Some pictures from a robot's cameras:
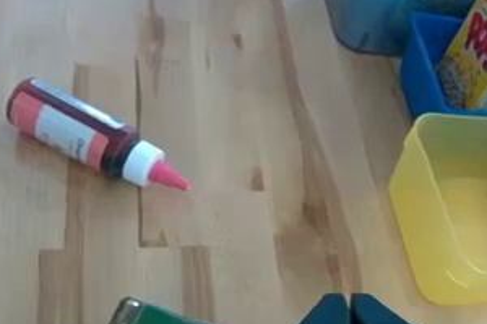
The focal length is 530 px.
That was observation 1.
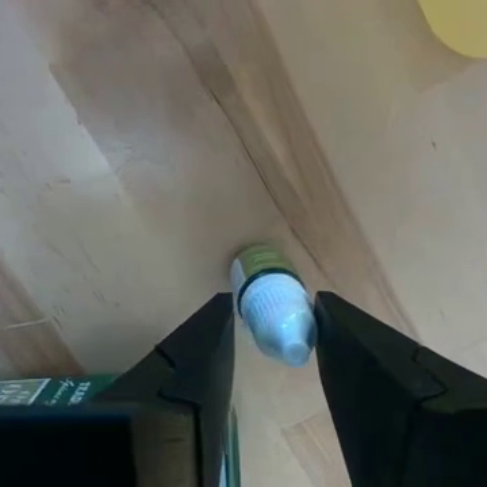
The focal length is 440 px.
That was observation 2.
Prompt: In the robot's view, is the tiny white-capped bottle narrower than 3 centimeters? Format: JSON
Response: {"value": true}

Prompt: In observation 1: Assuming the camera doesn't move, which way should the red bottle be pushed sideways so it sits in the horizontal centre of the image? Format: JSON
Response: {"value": "right"}

